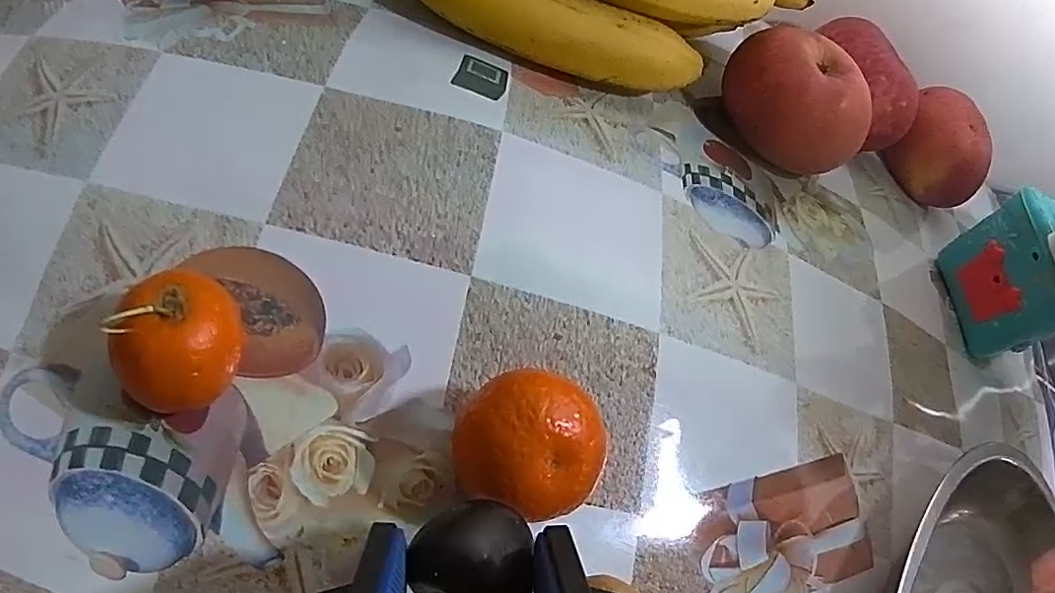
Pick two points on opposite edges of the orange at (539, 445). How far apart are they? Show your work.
Physical size ≈ 3.9 cm
Endpoints: (459, 412), (600, 471)
Apparent size = √((600 − 459)² + (471 − 412)²) = 153 px
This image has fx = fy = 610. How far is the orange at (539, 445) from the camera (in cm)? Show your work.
Distance = focal length × physical size ÷ apparent size = 610 × 3.9 ÷ 153 = 15.5 cm
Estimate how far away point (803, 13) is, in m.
0.286
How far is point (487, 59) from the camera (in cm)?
22.5
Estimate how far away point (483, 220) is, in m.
0.196
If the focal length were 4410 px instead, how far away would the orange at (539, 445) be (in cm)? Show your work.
Distance = focal length × physical size ÷ apparent size = 4410 × 3.9 ÷ 153 = 112.4 cm
